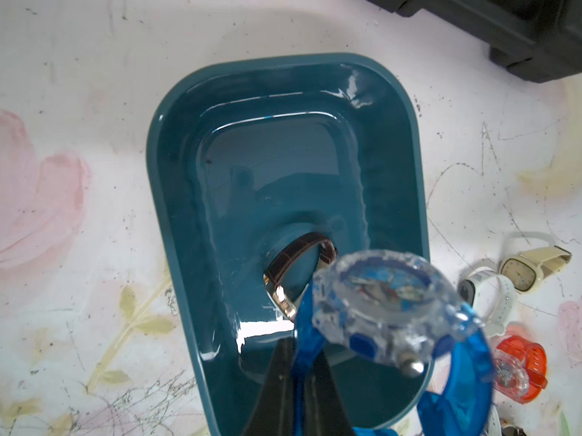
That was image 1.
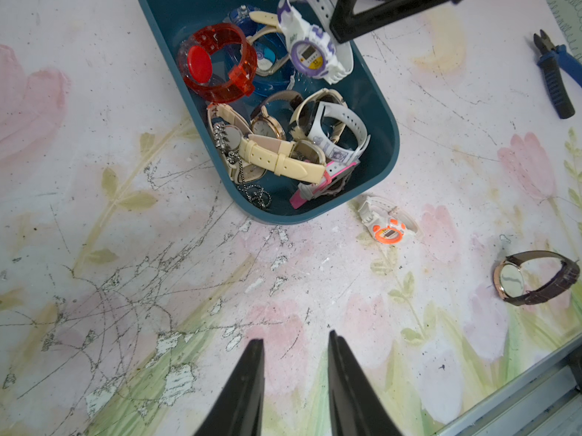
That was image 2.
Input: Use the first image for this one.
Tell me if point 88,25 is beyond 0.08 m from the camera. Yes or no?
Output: yes
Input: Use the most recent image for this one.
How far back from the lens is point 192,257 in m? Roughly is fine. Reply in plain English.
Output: Roughly 0.22 m from the viewpoint.
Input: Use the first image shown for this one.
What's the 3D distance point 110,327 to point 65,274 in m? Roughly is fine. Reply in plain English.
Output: I get 0.05 m.
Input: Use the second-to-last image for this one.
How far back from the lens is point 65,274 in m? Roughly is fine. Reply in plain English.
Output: The depth is 0.19 m.
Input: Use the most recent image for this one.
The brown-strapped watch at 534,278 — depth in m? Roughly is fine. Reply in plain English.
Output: Its depth is about 0.31 m.
